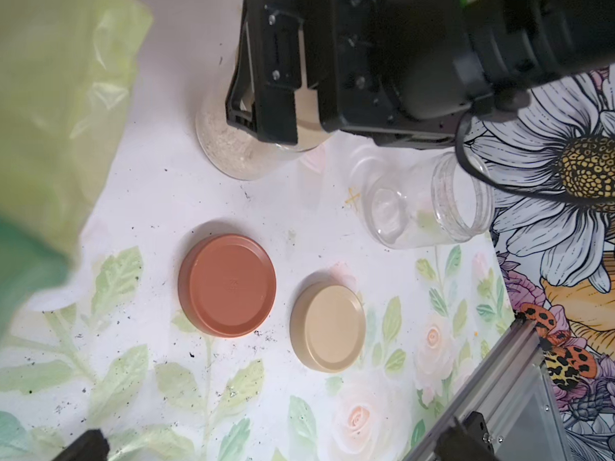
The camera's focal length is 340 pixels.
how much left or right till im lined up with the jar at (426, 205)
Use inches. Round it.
right: 6 inches
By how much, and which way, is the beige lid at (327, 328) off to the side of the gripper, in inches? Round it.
right: 2 inches
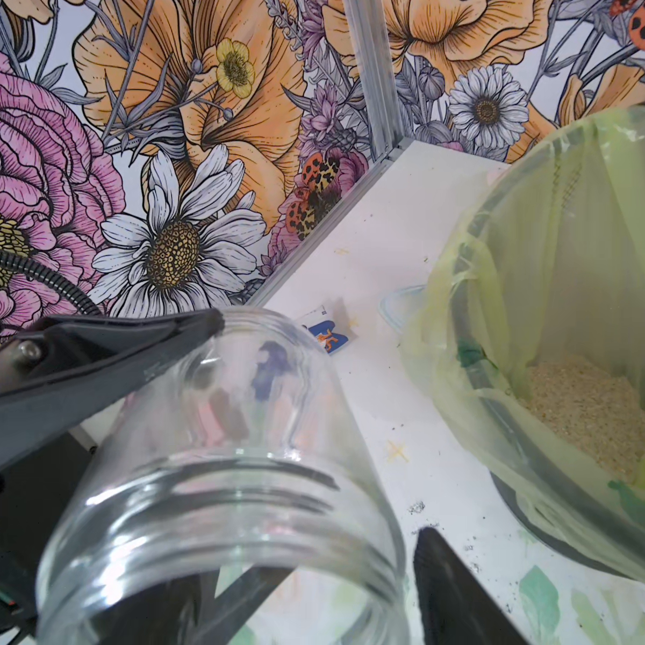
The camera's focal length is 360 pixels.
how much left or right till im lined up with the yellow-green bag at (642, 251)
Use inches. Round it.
right: 8 inches
